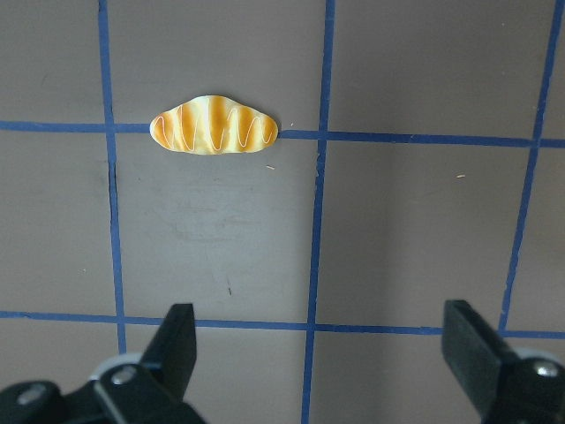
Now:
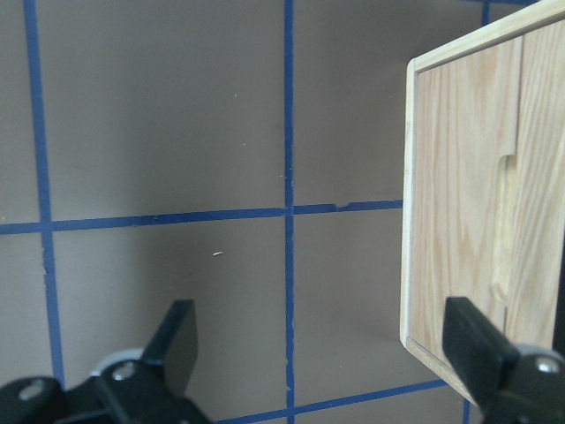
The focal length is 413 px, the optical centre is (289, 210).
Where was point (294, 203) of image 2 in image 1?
[542, 136]
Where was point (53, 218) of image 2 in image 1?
[329, 129]
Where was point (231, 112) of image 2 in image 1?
[497, 41]
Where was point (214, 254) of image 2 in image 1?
[458, 177]
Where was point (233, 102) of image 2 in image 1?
[500, 31]
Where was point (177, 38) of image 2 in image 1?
out of view
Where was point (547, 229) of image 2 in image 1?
out of view
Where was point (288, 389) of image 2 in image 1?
[502, 312]
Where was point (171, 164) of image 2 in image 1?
[434, 88]
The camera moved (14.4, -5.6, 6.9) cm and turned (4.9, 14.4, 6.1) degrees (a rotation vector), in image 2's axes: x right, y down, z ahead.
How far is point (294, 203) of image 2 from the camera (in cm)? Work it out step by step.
In image 1: (542, 136)
Lens distortion: small
Without the rotation = (542, 136) rotated by (-4.9, -14.4, -6.1) degrees = (408, 160)
Parallax in x = 408 - 294 = 114 px
Pixels from centre = 408 - 289 = 119 px
Depth = (focal length * move right - pixels from centre * move ahead) / parallax = (413 * 14.4 - 119 * 6.9) / 114 = (5947.2 - 821.1) / 114 = 5126.1 / 114 = 45.0 cm
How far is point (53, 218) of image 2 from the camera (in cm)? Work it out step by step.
In image 1: (329, 129)
Lens distortion: small
Without the rotation = (329, 129) rotated by (-4.9, -14.4, -6.1) degrees = (218, 166)
Parallax in x = 218 - 53 = 165 px
Pixels from centre = 218 - 289 = -71 px
Depth = (focal length * move right - pixels from centre * move ahead) / parallax = (413 * 14.4 - (-71) * 6.9) / 165 = (5947.2 - (-489.9)) / 165 = 6437.1 / 165 = 39.0 cm
